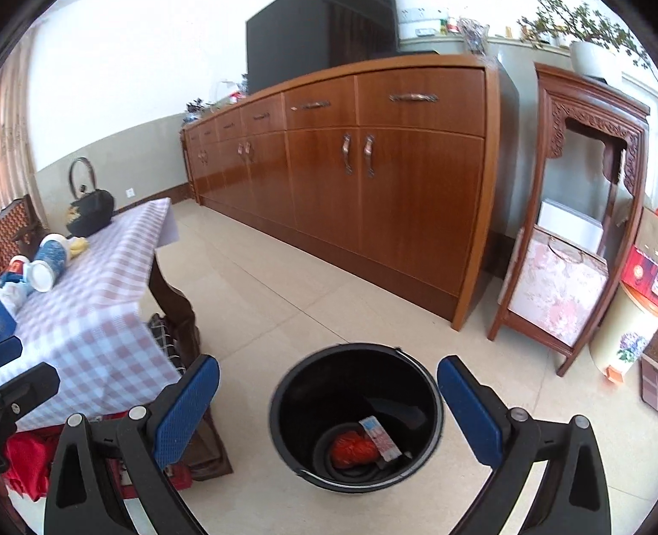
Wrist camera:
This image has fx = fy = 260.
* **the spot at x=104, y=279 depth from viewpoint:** 0.22 m
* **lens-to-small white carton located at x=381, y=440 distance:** 0.42 m
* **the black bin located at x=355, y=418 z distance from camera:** 0.49 m
